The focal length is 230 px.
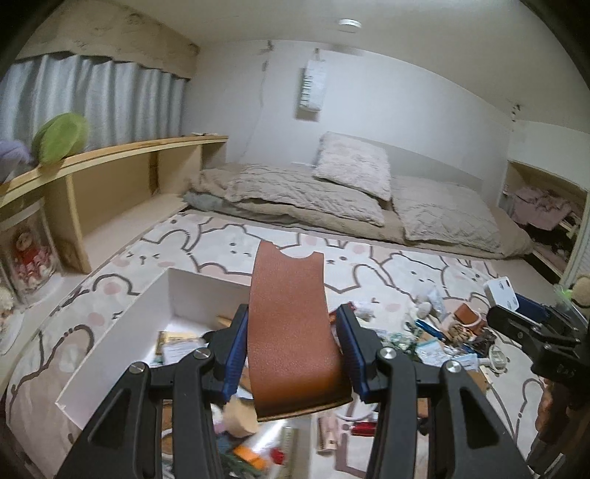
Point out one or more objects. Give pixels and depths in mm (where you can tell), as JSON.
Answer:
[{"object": "green soft toy", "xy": [61, 135]}, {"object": "white open box", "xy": [111, 354], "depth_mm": 201}, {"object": "bunny-patterned rug", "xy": [229, 251], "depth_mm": 674}, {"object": "wooden shelf", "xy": [111, 173], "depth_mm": 627}]

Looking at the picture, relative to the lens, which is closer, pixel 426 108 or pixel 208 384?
pixel 208 384

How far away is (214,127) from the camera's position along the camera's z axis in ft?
3.769

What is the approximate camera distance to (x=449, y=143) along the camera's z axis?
105.1 cm

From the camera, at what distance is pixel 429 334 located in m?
0.414

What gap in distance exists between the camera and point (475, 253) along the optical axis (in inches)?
33.82

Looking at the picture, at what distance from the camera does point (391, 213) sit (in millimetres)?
1005

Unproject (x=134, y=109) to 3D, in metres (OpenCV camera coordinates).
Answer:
(-0.715, -0.651, 0.682)

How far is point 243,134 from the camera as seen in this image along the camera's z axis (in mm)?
1169

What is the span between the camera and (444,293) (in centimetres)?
60.5

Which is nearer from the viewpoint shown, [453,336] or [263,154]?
[453,336]

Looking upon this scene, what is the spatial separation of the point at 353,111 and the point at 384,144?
0.261 m

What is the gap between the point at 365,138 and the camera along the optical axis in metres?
1.121

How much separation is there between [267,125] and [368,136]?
0.579 meters

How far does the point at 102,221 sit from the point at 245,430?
33.50 inches

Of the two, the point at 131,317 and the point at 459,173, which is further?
the point at 459,173

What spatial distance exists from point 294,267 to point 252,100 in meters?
1.299

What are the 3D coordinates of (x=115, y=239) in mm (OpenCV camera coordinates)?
(-550, -42, 546)
